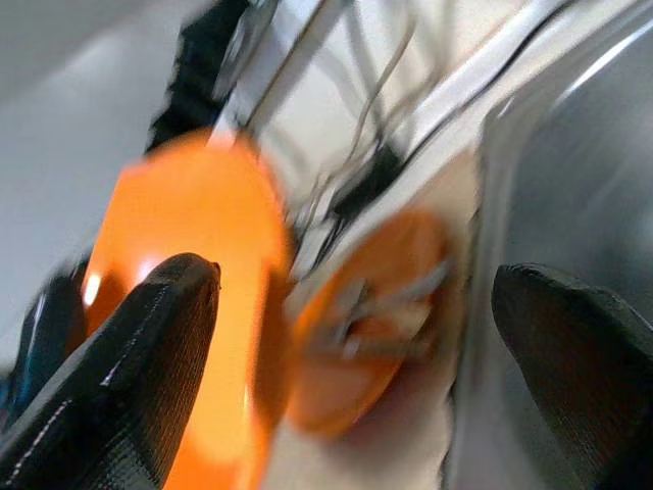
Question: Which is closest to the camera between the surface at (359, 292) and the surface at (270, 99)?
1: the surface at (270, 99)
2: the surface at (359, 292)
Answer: 2: the surface at (359, 292)

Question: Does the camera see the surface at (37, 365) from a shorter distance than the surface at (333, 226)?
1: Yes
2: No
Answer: 1: Yes

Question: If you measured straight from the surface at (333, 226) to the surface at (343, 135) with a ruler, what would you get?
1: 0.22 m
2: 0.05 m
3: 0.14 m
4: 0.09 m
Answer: 3: 0.14 m

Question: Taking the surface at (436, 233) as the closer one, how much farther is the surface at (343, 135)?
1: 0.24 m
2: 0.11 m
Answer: 1: 0.24 m

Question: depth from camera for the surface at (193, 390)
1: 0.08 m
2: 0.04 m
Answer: 1: 0.08 m

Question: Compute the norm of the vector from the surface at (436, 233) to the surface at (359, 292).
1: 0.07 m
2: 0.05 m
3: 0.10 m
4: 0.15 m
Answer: 3: 0.10 m

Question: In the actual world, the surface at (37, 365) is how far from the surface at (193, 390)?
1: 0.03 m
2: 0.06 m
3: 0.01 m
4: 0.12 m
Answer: 4: 0.12 m

